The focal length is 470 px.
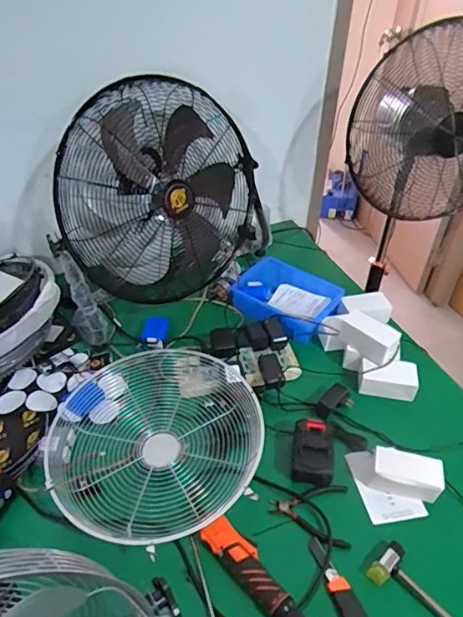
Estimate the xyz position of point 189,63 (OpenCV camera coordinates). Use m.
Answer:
(-0.093, -0.541, 1.040)

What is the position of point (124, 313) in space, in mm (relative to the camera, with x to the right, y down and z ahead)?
(-285, 13, 1252)

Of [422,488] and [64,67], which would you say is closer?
[64,67]

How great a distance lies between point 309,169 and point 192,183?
0.486 meters

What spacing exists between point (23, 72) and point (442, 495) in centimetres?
96.1

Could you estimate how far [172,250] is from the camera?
1110 millimetres

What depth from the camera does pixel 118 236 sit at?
1.015 m

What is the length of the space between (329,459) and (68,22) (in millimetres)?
804

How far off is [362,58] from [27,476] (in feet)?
7.250

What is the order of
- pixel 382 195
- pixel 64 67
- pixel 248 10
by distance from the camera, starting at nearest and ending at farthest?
pixel 64 67 < pixel 248 10 < pixel 382 195

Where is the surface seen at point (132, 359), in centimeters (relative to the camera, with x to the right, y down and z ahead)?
(-21.3, 11.0, 100.8)

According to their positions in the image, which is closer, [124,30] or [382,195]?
[124,30]

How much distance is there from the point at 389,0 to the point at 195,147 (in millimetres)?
1603

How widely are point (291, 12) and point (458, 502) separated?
116.3 centimetres

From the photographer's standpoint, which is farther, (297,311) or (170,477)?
(297,311)

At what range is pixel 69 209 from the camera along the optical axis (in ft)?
3.152

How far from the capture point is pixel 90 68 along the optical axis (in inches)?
31.67

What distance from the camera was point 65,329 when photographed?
45.77 inches

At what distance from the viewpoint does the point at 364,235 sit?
271.4cm

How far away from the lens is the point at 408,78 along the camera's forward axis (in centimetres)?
118.3

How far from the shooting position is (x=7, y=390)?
1008 mm

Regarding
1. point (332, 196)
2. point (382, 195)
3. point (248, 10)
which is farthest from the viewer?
point (332, 196)

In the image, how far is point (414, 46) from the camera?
1.160 m
